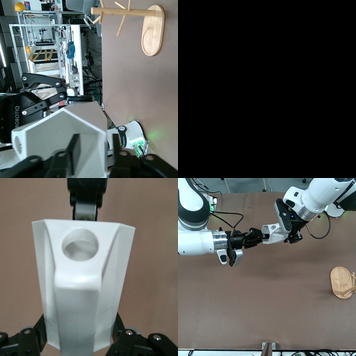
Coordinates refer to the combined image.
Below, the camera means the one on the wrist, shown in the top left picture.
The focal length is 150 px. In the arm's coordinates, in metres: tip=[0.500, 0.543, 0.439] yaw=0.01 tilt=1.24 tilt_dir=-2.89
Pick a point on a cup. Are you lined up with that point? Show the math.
Cup: pixel (58, 136)
Where the gripper would land if lowered vertically: (95, 141)
Error right in the image ≈ -0.018 m
Error up in the image ≈ 0.004 m
Image right, in the arm's axes = (cos(yaw), sin(yaw)) = (cos(0.01), sin(0.01)) = (1.000, 0.010)
Image up, in the arm's axes = (-sin(yaw), cos(yaw)) = (-0.010, 1.000)
Move = error right × image right + error up × image up = -0.018 × (1.000, 0.010) + 0.004 × (-0.010, 1.000) = (-0.018, 0.004) m
New position = tip + move = (0.500, 0.543) + (-0.018, 0.004) = (0.482, 0.547) m
Length of the move = √((-0.018)² + 0.004²) = 0.018 m
Lined up (within 0.02 m)? 0.018 < 0.02, so yes
